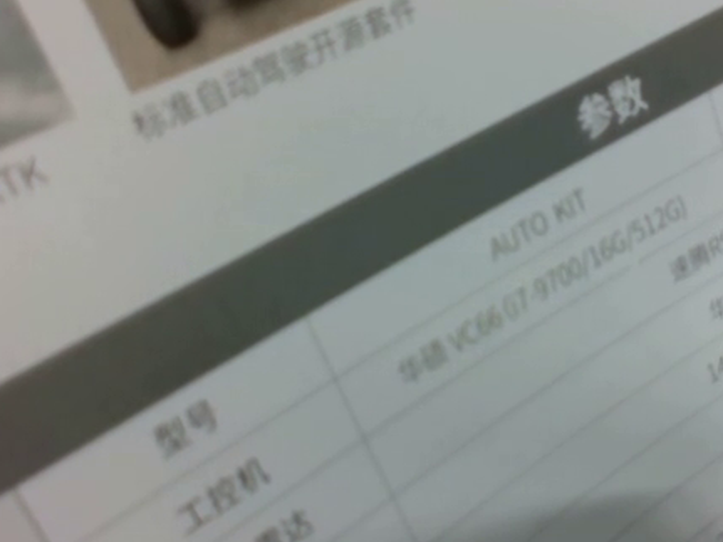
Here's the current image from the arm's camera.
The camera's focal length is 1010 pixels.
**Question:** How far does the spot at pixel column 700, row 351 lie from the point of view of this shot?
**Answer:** 123 millimetres.

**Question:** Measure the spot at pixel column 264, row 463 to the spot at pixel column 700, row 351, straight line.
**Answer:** 57 millimetres.

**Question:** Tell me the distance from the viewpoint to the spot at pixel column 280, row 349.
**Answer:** 102 millimetres.

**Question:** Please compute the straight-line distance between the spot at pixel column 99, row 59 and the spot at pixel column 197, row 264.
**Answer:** 21 millimetres.

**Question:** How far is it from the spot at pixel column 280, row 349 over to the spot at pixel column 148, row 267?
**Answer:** 15 millimetres.

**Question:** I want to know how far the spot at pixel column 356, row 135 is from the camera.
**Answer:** 107 millimetres.

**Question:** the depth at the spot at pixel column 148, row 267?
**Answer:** 97 millimetres.

